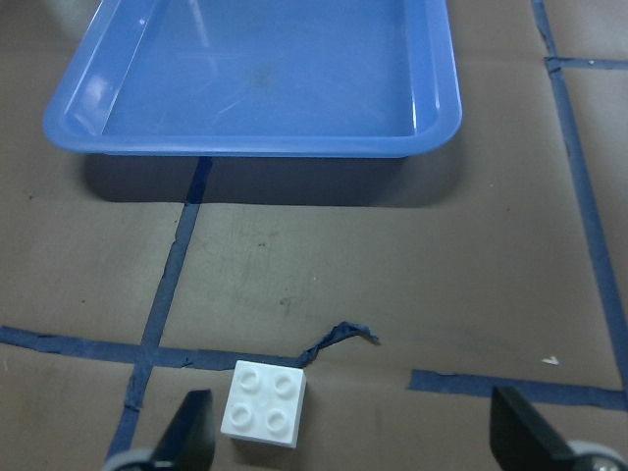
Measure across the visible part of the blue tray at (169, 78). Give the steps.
True size ≈ 26.1 cm
Opposite edges: (63, 78), (456, 78)
Size in the image = 456 − 63 = 393 px
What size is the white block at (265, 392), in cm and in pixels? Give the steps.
True size ≈ 3.2 cm
Opposite edges: (257, 440), (270, 365)
Size in the image = √((270 − 257)² + (440 − 365)²) = 76 px
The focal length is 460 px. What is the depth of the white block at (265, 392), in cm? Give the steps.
Distance = focal length × true size / size in the image = 460 × 3.2 / 76 = 19.4 cm
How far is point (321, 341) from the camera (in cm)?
23.2
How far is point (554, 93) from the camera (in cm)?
31.9
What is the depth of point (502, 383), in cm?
21.9
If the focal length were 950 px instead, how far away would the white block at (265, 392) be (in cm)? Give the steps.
Distance = focal length × true size / size in the image = 950 × 3.2 / 76 = 40.0 cm
